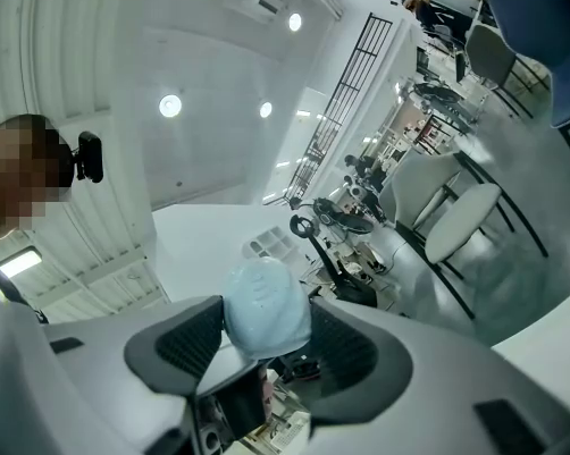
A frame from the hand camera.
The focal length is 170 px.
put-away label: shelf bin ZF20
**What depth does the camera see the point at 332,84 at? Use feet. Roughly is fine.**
14 feet

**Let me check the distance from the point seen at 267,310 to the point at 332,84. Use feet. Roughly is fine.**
20 feet

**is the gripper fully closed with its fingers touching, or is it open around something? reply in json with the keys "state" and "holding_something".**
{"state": "open around an object", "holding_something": true}

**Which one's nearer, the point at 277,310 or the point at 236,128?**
the point at 277,310

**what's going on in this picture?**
a tilted wide-angle view shows a gripper holding a pale blue, rounded object in a bright indoor space with chairs, a white table and ceiling lights.

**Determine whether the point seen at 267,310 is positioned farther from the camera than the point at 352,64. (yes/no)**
no

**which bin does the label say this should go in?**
it should go in bin ZF20.

